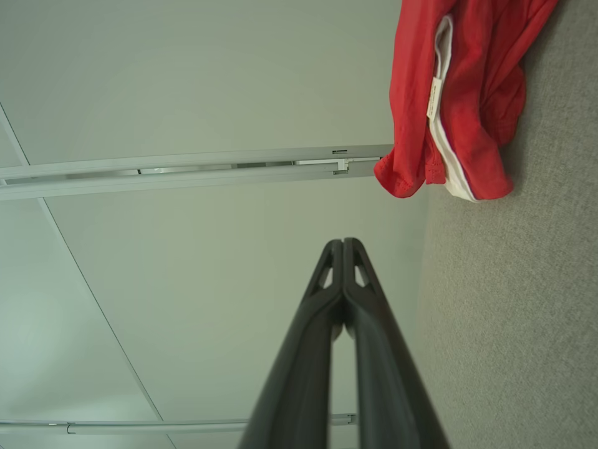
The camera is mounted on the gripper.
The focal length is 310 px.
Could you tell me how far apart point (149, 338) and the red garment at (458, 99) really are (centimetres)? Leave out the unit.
92.6
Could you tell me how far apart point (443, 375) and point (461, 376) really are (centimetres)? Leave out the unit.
5.6
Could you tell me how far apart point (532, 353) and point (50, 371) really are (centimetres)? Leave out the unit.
123.4
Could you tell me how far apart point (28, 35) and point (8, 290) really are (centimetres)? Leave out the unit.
63.3
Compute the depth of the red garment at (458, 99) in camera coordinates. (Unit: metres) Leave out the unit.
0.172
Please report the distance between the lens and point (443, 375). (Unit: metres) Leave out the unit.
0.328
